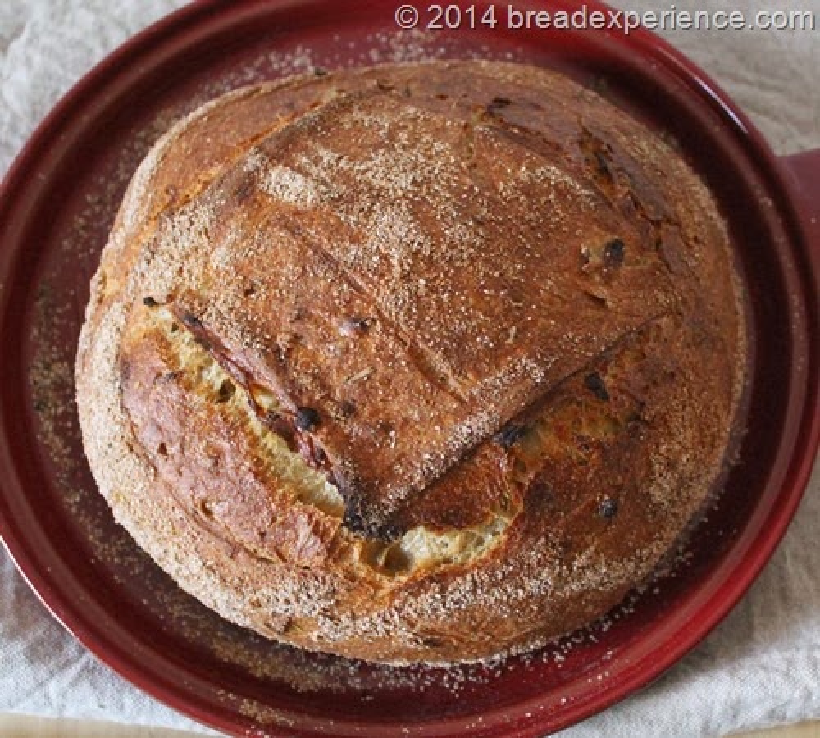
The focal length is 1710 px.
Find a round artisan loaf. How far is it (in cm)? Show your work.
Pixel: (412, 356)
Edges: (77, 386), (742, 332)
Span in the image = sqrt((742 - 77)^2 + (386 - 332)^2) = 667 px
True span ≈ 22.5 cm
Distance = focal length * true span / span in the image = 1710 * 22.5 / 667 = 57.7 cm
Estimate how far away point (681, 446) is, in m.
0.587
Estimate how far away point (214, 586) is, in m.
0.594
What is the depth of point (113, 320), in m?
0.602
